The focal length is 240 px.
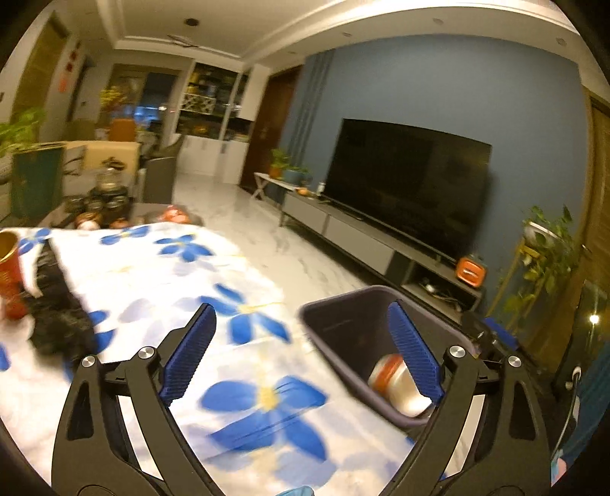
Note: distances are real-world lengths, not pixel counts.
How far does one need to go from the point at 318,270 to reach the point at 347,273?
24.3 cm

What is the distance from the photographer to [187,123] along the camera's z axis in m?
3.743

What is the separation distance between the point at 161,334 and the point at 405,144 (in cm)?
185.3

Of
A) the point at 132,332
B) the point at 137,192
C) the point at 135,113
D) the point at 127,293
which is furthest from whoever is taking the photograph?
the point at 135,113

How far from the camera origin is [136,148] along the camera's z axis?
1411mm

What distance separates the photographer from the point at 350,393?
19.5cm

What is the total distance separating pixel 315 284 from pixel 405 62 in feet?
7.109

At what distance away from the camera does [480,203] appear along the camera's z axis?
113.0cm

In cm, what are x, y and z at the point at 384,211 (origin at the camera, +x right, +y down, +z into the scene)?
(63.8, -25.1, 173.6)

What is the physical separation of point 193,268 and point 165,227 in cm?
15.4

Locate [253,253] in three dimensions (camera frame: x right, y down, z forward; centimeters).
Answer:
(-36.4, 7.3, 168.8)

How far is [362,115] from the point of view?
2.010 metres

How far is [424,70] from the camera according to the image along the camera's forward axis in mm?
1412

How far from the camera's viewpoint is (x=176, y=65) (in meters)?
3.027

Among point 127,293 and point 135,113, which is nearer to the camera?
point 127,293

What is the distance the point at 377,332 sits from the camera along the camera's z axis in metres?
0.423

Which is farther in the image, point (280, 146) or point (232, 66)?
point (232, 66)

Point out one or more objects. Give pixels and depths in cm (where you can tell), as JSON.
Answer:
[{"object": "red can", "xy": [9, 278]}, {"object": "bin", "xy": [336, 324], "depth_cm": 36.9}]
